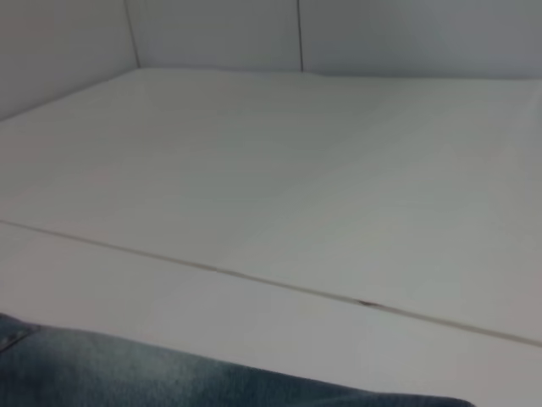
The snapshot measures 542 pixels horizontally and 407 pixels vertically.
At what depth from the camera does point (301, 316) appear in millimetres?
341

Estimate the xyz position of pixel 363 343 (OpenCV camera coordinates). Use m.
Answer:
(0.053, 0.085, 0.315)

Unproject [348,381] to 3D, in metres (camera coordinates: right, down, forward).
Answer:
(0.040, 0.099, 0.290)

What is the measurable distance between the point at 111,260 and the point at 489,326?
29.0cm

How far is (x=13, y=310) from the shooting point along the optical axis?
37.9cm

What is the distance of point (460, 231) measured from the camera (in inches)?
16.36

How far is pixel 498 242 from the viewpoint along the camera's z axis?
0.40m

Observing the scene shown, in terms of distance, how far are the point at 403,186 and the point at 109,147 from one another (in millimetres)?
383

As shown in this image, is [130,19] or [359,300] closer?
[359,300]

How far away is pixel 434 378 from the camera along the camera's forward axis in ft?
0.94

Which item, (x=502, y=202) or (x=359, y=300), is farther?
(x=502, y=202)

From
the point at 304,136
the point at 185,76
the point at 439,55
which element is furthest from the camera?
the point at 185,76

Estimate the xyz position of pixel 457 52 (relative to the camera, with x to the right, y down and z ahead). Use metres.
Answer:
(0.267, -0.224, 0.763)

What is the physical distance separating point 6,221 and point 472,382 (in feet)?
1.45

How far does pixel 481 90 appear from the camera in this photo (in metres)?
0.73

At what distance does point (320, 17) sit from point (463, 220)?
0.51m

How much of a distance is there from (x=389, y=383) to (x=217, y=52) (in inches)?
30.29

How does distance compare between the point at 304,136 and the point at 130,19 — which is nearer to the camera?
the point at 304,136

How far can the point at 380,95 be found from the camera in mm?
750

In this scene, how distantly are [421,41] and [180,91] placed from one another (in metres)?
0.39

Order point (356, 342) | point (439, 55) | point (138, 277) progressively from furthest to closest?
point (439, 55), point (138, 277), point (356, 342)

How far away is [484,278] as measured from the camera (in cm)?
36.1

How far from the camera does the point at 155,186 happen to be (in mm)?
545
